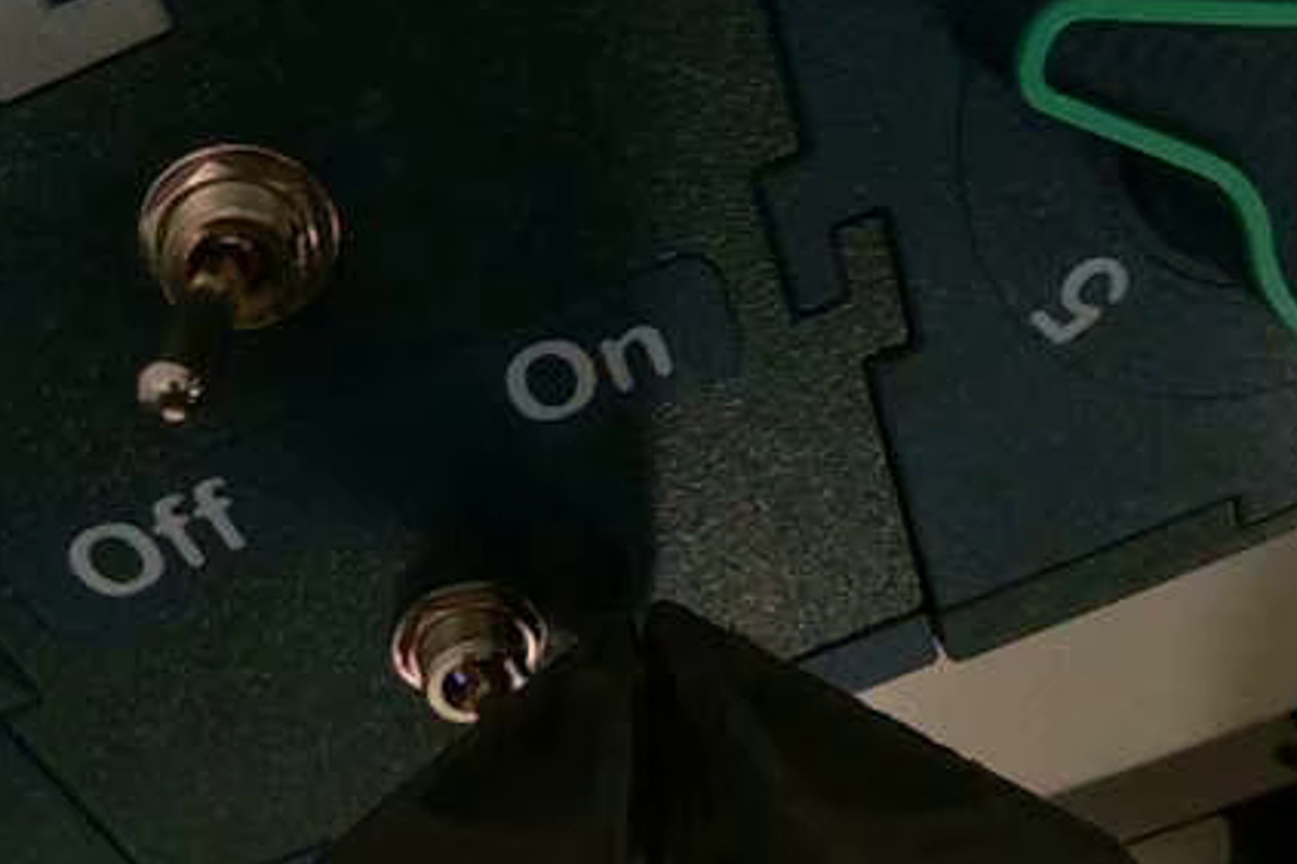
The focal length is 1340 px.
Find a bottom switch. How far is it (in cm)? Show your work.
Position in the image: (471, 653)
Edges: (423, 694), (520, 596)
Apparent size = √((520 - 423)² + (694 - 596)²) = 138 px
True size ≈ 1.5 cm
Distance = focal length × true size / apparent size = 1340 × 1.5 / 138 = 14.6 cm
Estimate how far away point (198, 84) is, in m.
0.109
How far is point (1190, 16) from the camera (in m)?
0.099
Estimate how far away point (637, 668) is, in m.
0.122
